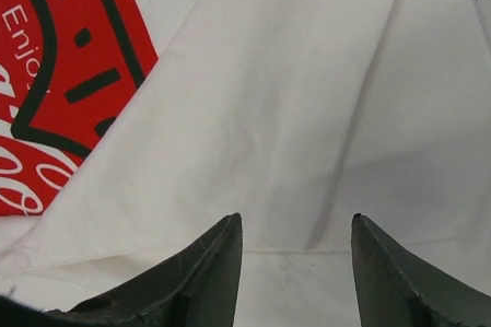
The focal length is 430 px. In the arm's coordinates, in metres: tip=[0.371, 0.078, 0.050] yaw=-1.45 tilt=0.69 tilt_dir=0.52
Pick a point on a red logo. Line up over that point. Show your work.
Red logo: pixel (46, 47)
Going straight down, the gripper lands at: (322, 197)
Error right in the image ~ -0.133 m
Error up in the image ~ 0.063 m
Image right, in the arm's axes = (cos(yaw), sin(yaw)) = (cos(-1.45), sin(-1.45)) = (0.121, -0.993)
Image up, in the arm's axes = (-sin(yaw), cos(yaw)) = (0.993, 0.121)
Move = error right * image right + error up * image up = -0.133 * (0.121, -0.993) + 0.063 * (0.993, 0.121) = (0.046, 0.140) m
Goal = tip + move = (0.371, 0.078) + (0.046, 0.140) = (0.417, 0.218) m
Length of the move = sqrt(0.046**2 + 0.140**2) = 0.147 m
Already lined up (within 0.02 m)? 0.147 >= 0.02, so no
